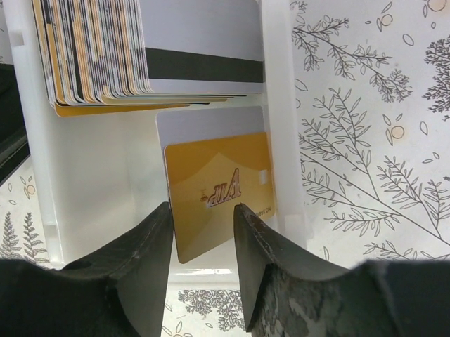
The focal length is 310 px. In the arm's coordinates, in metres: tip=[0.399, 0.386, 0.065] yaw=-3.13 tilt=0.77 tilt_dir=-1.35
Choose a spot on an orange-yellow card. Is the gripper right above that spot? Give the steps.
Orange-yellow card: at (219, 171)
Spot straight below the gripper: (203, 209)
Gap right in the image ≈ 0.008 m
Gap up in the image ≈ 0.019 m
Image right, in the arm's axes = (cos(yaw), sin(yaw)) = (cos(-3.13), sin(-3.13)) = (-1.000, -0.012)
Image up, in the arm's axes = (-sin(yaw), cos(yaw)) = (0.012, -1.000)
Move = gap right · image right + gap up · image up = 0.008 · (-1.000, -0.012) + 0.019 · (0.012, -1.000) = (-0.008, -0.019) m
New position = tip + move = (0.399, 0.386) + (-0.008, -0.019) = (0.391, 0.367) m
Length of the move = √((-0.008)² + (-0.019)²) = 0.021 m
Lined up (within 0.02 m)? 0.021 ≥ 0.02, so no
